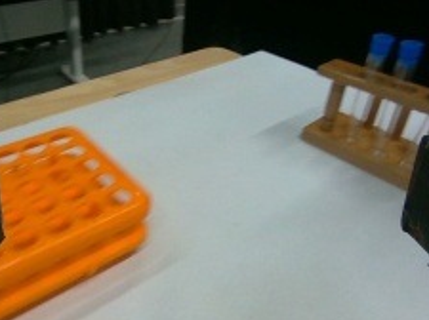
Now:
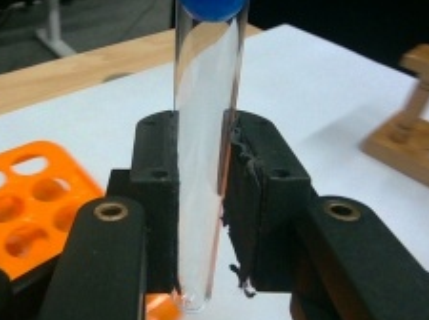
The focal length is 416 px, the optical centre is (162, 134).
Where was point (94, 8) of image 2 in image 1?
[113, 44]
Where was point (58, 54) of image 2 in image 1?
[78, 82]
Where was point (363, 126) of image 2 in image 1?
[307, 123]
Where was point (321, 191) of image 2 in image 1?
[264, 164]
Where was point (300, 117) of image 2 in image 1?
[259, 117]
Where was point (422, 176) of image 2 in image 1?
[341, 154]
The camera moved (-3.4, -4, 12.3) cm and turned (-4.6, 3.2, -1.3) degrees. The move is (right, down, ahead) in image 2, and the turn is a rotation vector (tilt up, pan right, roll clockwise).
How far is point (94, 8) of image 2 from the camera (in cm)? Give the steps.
Match in image 1: (113, 44)
Lens distortion: small
Corrected for the turn = (113, 44) rotated by (4.6, -3.2, 1.3) degrees = (90, 6)
Parallax in x = 90 - 94 = -4 px, too small to triangulate
Depth by eye ≈ 222.4 cm
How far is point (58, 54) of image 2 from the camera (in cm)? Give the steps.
Match in image 1: (78, 82)
Lens distortion: small
Corrected for the turn = (78, 82) rotated by (4.6, -3.2, 1.3) degrees = (54, 45)
Parallax in y = 45 - 54 = -9 px, too small to triangulate
Depth by eye ≈ 173.0 cm
